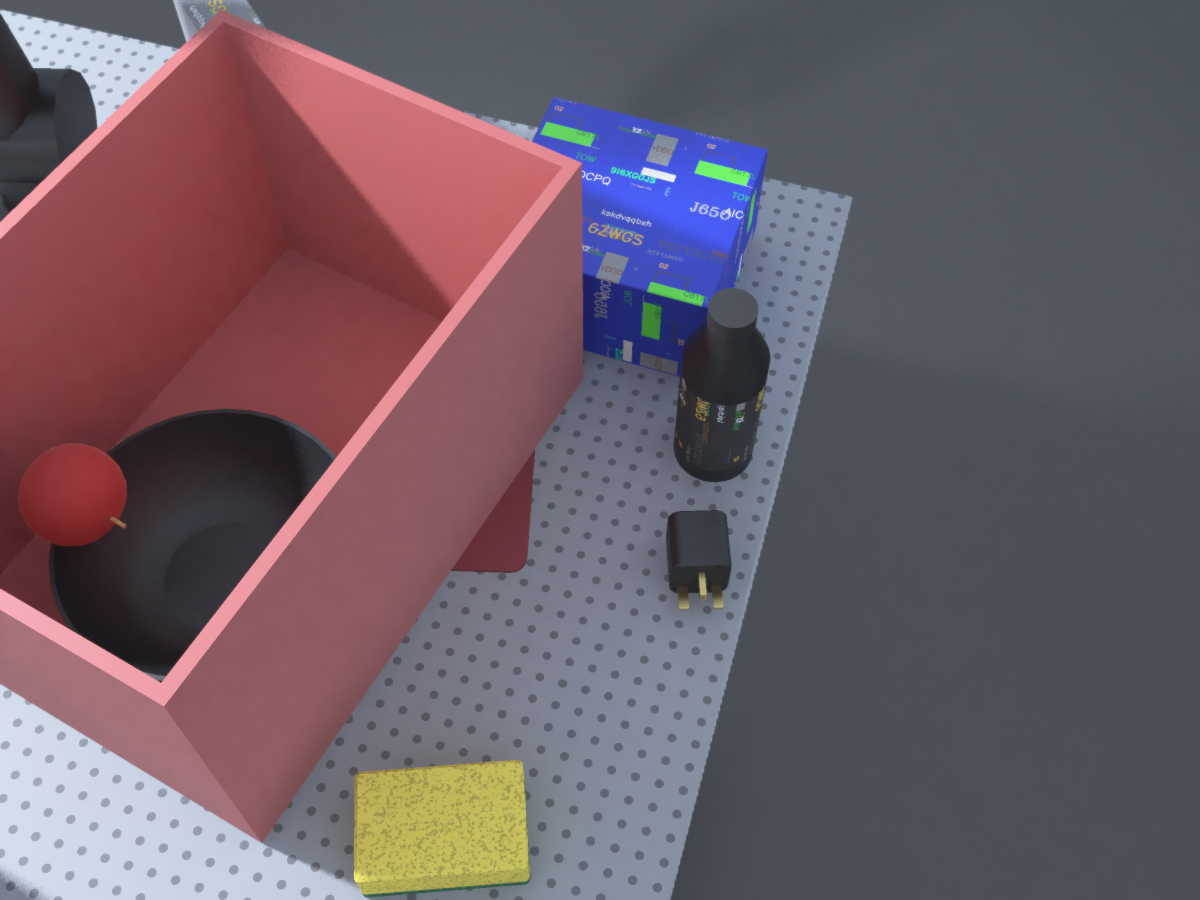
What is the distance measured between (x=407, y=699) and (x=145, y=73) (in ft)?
1.99

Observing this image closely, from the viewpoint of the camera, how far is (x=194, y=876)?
0.81 m

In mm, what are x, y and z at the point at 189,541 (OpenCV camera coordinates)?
(-269, 60, 908)

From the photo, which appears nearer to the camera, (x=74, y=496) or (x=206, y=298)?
(x=74, y=496)

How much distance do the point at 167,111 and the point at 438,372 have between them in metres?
0.27

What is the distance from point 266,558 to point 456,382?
16.2 cm

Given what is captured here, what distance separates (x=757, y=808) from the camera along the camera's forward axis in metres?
1.51

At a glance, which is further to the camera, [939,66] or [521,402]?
[939,66]

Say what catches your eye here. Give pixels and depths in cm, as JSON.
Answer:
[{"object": "charger", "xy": [698, 555], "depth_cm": 86.9}, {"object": "box", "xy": [654, 226], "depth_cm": 94.6}]

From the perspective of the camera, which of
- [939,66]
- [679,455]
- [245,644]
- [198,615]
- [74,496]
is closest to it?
[245,644]

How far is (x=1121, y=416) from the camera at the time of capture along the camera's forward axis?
70.10 inches

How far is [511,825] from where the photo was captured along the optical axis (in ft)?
2.57

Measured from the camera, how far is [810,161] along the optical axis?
2.01 metres

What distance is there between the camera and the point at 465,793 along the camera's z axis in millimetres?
794

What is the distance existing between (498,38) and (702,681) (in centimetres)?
150.5

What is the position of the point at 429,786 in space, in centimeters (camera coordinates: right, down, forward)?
(-9.8, 19.3, 79.6)

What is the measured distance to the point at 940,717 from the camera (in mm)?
1566

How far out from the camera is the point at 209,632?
644mm
